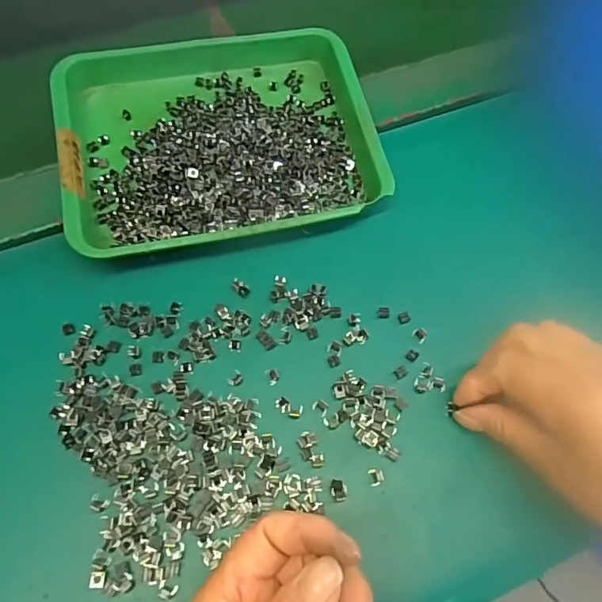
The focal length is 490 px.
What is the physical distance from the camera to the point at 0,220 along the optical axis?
496 millimetres

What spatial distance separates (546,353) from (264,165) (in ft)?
0.703

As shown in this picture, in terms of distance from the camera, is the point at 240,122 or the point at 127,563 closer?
the point at 127,563

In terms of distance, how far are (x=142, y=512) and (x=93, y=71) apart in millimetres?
301

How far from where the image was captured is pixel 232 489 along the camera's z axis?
26.0 cm

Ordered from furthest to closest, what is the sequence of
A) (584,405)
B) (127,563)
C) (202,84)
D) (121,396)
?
(202,84), (121,396), (127,563), (584,405)

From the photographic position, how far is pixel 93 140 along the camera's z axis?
0.353 meters

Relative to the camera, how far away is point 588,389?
0.726 ft

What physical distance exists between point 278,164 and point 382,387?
0.169m

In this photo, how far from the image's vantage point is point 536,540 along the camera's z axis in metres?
0.246

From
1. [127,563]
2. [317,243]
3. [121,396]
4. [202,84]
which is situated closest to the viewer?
[127,563]

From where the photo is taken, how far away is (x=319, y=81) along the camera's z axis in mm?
390

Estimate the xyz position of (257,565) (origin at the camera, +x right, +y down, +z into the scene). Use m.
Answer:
(-0.018, 0.110, 0.204)

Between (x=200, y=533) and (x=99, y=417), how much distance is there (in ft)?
0.279

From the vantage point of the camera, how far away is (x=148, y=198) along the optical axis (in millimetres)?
333

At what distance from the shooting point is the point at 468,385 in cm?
26.8

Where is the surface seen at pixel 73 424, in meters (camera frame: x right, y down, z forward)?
(-0.127, 0.069, 0.275)

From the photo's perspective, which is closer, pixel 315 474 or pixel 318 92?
pixel 315 474

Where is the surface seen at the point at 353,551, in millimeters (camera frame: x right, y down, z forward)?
(21, 98, 192)

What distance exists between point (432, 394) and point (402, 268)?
109mm

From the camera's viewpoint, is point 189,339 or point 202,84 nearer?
point 189,339

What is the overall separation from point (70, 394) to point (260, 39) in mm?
299

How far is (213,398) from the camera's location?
0.927 feet
